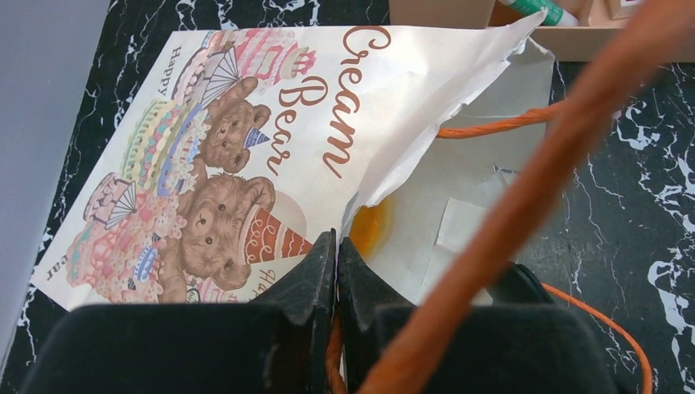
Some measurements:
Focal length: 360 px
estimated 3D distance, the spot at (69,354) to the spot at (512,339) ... 4 cm
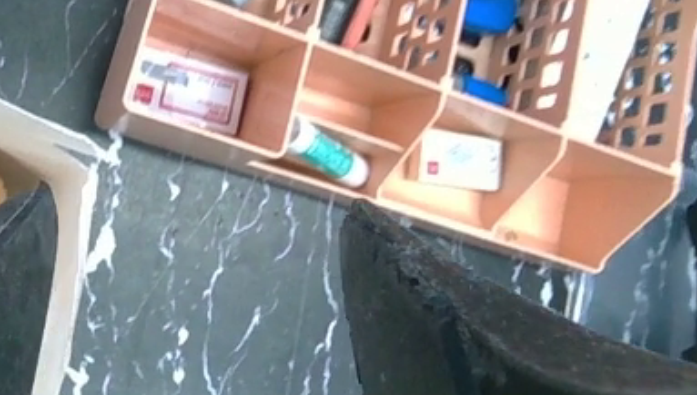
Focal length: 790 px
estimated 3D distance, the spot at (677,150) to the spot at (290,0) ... 24 cm
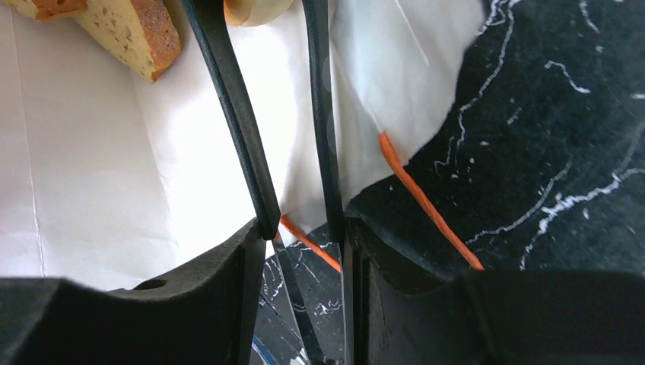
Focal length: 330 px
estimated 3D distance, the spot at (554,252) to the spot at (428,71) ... 8 cm
